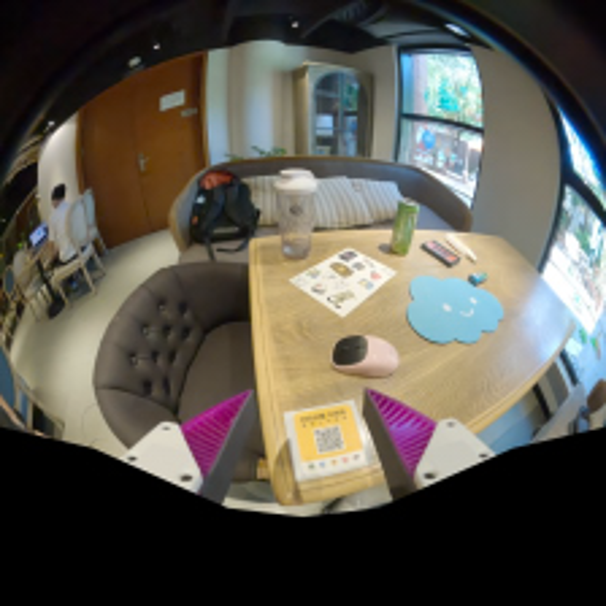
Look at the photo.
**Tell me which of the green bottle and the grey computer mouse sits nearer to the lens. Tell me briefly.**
The grey computer mouse, by the look of it.

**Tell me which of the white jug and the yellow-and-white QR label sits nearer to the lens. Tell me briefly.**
The yellow-and-white QR label, by the look of it.

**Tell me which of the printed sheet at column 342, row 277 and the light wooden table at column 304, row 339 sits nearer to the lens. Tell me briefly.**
The light wooden table, by the look of it.

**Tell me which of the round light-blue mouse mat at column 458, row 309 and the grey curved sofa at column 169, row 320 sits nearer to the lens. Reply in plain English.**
The round light-blue mouse mat, by the look of it.

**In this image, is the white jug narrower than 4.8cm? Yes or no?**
No

